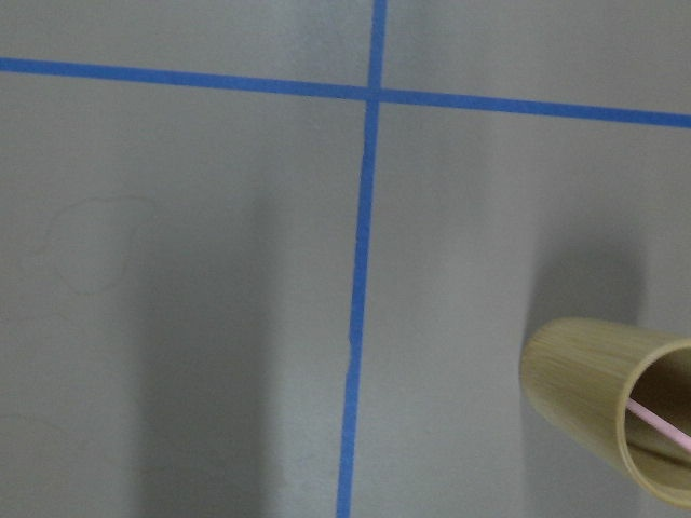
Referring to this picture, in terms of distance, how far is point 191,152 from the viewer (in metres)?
0.367

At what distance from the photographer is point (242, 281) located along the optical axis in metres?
0.366

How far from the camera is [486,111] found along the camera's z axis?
372 mm

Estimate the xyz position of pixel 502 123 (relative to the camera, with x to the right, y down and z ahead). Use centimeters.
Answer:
(11.6, -10.0, 37.2)

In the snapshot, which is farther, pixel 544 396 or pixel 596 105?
pixel 596 105

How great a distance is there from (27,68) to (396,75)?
27.2cm

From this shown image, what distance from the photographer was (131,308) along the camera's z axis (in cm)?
36.4

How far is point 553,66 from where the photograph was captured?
1.225ft

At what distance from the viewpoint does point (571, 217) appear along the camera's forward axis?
37.2 centimetres

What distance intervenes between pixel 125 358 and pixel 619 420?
317 mm

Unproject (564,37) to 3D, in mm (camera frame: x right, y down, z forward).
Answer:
(163, -165, 374)

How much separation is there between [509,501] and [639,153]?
10.87 inches

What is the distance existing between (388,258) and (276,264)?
0.082 meters

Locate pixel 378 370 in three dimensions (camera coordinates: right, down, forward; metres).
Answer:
(0.023, 0.083, 0.367)

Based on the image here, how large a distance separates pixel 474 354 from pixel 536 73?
0.703 feet

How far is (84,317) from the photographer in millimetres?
363

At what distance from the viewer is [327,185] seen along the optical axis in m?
0.369

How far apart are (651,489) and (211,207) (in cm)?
31.5

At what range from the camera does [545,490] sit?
1.205ft

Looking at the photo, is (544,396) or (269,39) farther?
(269,39)

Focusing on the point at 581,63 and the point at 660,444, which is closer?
the point at 660,444
